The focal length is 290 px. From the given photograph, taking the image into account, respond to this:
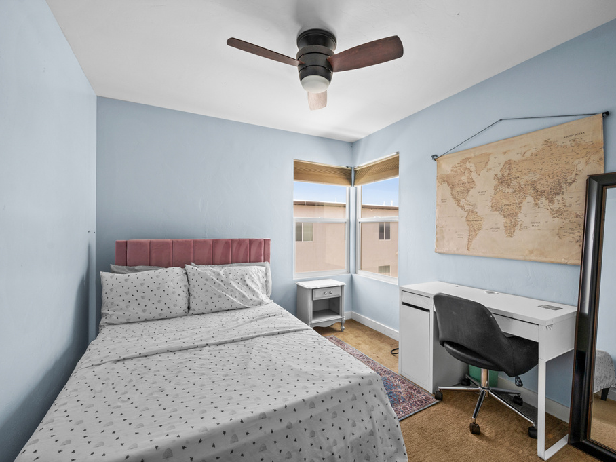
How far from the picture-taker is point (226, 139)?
135 inches

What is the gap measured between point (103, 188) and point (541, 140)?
377 cm

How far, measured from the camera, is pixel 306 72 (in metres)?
1.94

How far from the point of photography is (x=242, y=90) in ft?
8.86

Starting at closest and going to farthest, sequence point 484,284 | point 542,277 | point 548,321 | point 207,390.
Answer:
point 207,390 < point 548,321 < point 542,277 < point 484,284

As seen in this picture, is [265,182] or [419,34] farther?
[265,182]

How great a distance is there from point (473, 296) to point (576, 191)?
0.98 meters

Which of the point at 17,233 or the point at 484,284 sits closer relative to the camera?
the point at 17,233

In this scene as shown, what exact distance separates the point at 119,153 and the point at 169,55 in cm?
125

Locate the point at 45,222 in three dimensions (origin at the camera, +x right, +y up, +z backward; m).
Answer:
(-1.48, 0.05, -1.70)

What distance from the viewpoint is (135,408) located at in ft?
4.18

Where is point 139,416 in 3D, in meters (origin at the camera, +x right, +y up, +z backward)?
(-0.69, -0.76, -1.22)

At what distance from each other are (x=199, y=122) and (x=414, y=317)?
118 inches

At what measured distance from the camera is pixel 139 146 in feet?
9.92

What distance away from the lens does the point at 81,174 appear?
234cm

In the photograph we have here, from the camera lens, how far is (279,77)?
8.00 ft

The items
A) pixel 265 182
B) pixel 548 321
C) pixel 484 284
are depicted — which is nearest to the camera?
pixel 548 321

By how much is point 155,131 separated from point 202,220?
1.02 metres

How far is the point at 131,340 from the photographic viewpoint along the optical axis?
1969mm

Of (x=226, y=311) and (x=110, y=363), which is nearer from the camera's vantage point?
(x=110, y=363)

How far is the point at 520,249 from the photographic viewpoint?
2.16 m

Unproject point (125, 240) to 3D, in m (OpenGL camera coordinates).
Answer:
(-1.75, -0.09, -2.87)

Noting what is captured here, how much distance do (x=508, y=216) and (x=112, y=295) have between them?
3.21 meters
